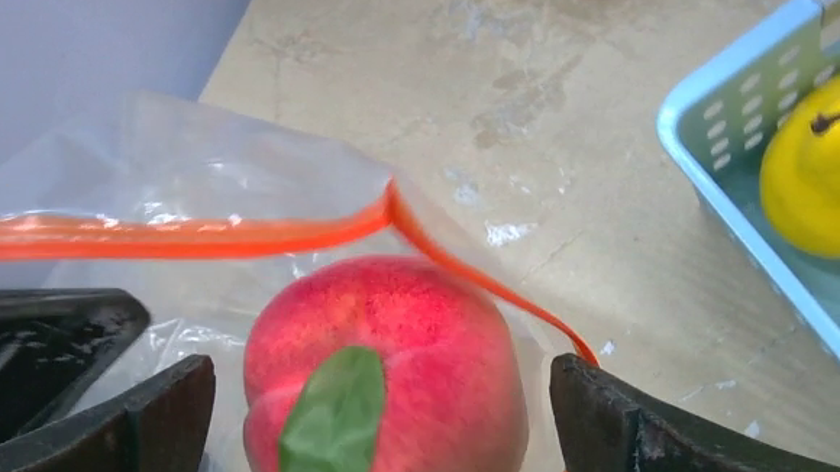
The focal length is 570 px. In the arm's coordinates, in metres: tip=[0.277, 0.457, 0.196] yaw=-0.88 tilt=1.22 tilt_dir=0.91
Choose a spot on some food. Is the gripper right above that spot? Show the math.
Food: pixel (800, 173)
Spot straight below the gripper: (564, 413)
Offset right in the picture ≈ 0.110 m
Offset up in the picture ≈ 0.074 m
Picture right, in the arm's axes = (cos(yaw), sin(yaw)) = (cos(-0.88), sin(-0.88)) = (0.637, -0.771)
Picture up, in the arm's axes = (-sin(yaw), cos(yaw)) = (0.771, 0.637)
Move = offset right * picture right + offset up * picture up = 0.110 * (0.637, -0.771) + 0.074 * (0.771, 0.637) = (0.127, -0.038) m
New position = tip + move = (0.277, 0.457) + (0.127, -0.038) = (0.404, 0.419) m
Length of the move = sqrt(0.127^2 + (-0.038)^2) = 0.133 m
Lined up (within 0.02 m)? 0.133 >= 0.02, so no
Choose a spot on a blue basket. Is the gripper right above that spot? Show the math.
Blue basket: pixel (719, 119)
Spot straight below the gripper: (564, 413)
Offset right in the picture ≈ 0.089 m
Offset up in the picture ≈ 0.106 m
Picture right, in the arm's axes = (cos(yaw), sin(yaw)) = (cos(-0.88), sin(-0.88)) = (0.637, -0.771)
Picture up, in the arm's axes = (-sin(yaw), cos(yaw)) = (0.771, 0.637)
Move = offset right * picture right + offset up * picture up = 0.089 * (0.637, -0.771) + 0.106 * (0.771, 0.637) = (0.138, -0.001) m
New position = tip + move = (0.277, 0.457) + (0.138, -0.001) = (0.415, 0.456) m
Length of the move = sqrt(0.138^2 + (-0.001)^2) = 0.138 m
Lined up (within 0.02 m)? 0.138 >= 0.02, so no
